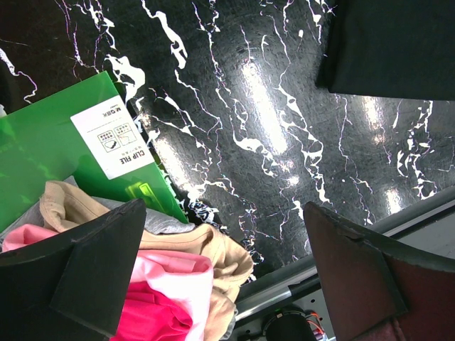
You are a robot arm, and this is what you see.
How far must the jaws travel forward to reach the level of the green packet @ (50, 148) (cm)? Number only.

10.9

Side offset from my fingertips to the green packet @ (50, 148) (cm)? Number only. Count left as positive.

17.3

